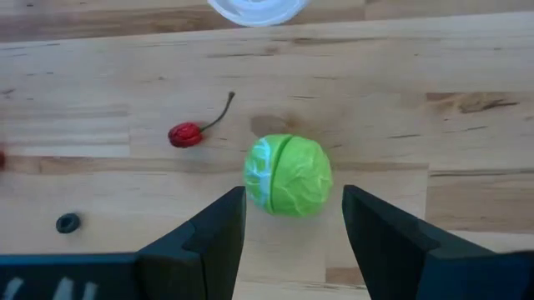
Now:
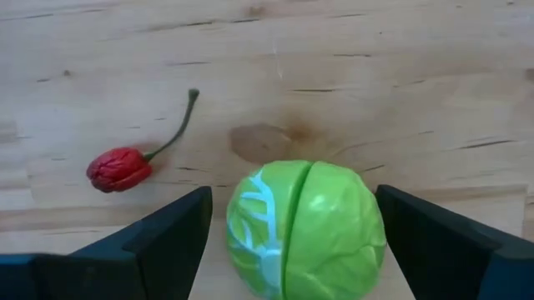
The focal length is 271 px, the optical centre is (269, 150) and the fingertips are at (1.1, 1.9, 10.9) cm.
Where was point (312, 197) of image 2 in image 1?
[289, 150]
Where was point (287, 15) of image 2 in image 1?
[289, 53]
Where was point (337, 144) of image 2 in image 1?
[314, 130]
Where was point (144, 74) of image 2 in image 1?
[204, 81]
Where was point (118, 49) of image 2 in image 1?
[192, 66]
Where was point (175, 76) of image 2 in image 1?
[222, 84]
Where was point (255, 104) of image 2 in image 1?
[267, 103]
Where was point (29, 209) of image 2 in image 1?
[126, 157]
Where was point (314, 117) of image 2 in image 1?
[301, 113]
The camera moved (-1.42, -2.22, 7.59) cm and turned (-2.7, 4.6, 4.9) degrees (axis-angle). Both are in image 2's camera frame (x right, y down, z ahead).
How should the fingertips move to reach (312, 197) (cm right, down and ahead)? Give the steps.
In image 1: (289, 150)
Lens distortion: small
Corrected for the turn = (289, 150) rotated by (2.7, -4.6, -4.9) degrees = (267, 136)
Shift in y = 136 - 197 = -61 px
Pixels from centre = 136 - 150 = -14 px
Depth = (focal length * move down - pixels from centre * move ahead) / shift = (271 * (-2.22) - (-14) * 7.59) / (-61) = (-601.62 - (-106.26)) / (-61) = -495.36 / (-61) = 8.1 cm
Right of the camera = (x - centre x) * depth / focal length = (312 - 269) * 8.1 / 271 = 1.3 cm
Down from the camera = (y - centre y) * depth / focal length = (197 - 150) * 8.1 / 271 = 1.4 cm
Offset = (right, down, depth) - fingertips = (1.3, 1.4, 8.1) - (1.1, 1.9, 10.9) = (0.2, -0.5, -2.8) cm
If I closed now, would that point be between the fingertips? maybe
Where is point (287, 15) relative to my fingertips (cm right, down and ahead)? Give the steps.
In image 1: (289, 53)
Lens distortion: small
Corrected for the turn = (289, 53) rotated by (2.7, -4.6, -4.9) degrees = (258, 38)
Shift in x = 258 - 287 = -29 px
Pixels from centre = 258 - 269 = -11 px
Depth = (focal length * move right - pixels from centre * move ahead) / shift = (271 * (-1.42) - (-11) * 7.59) / (-29) = (-384.82 - (-83.49)) / (-29) = -301.33 / (-29) = 10.4 cm
Right of the camera = (x - centre x) * depth / focal length = (287 - 269) * 10.4 / 271 = 0.7 cm
Down from the camera = (y - centre y) * depth / focal length = (15 - 150) * 10.4 / 271 = -5.2 cm
Offset = (right, down, depth) - fingertips = (0.7, -5.2, 10.4) - (1.1, 1.9, 10.9) = (-0.4, -7.1, -0.5) cm
If I closed now, would that point be between the fingertips? no
